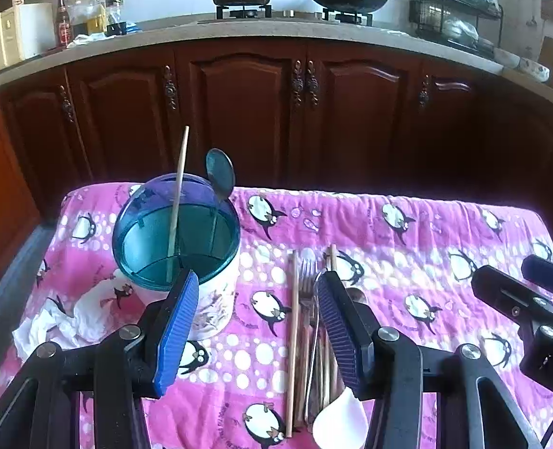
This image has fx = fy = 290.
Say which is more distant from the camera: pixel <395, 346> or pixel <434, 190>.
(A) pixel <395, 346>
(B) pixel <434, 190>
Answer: (B) pixel <434, 190>
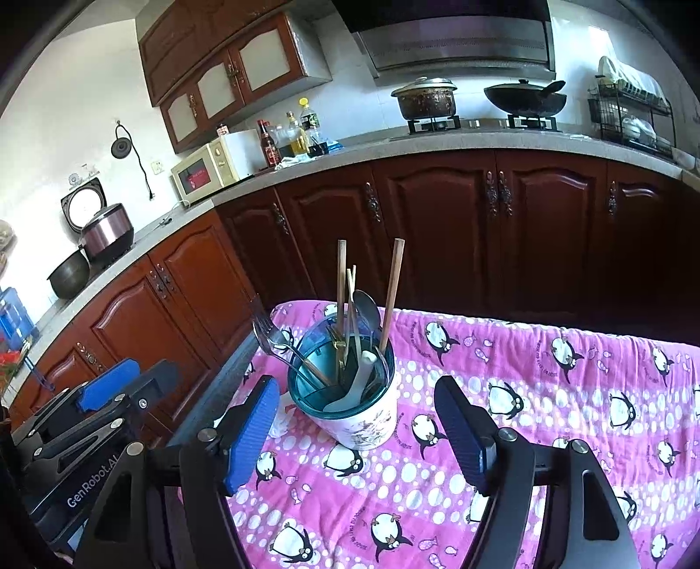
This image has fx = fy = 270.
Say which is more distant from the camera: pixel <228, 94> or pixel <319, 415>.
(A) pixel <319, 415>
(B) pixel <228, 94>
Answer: (B) pixel <228, 94>
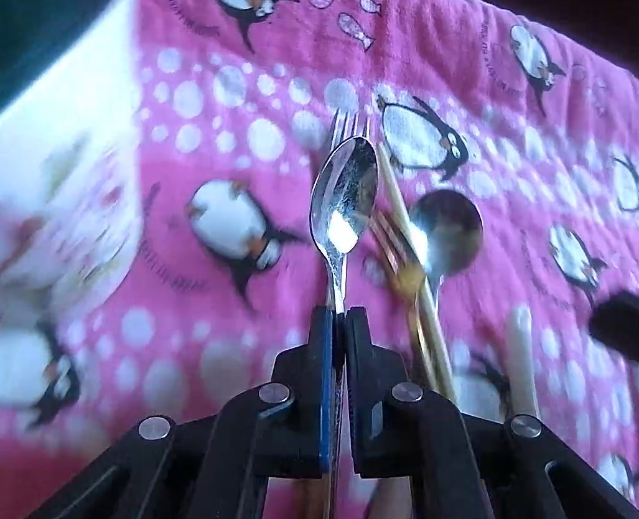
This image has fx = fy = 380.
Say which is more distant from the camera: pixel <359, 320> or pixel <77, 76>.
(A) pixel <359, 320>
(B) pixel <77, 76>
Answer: (A) pixel <359, 320>
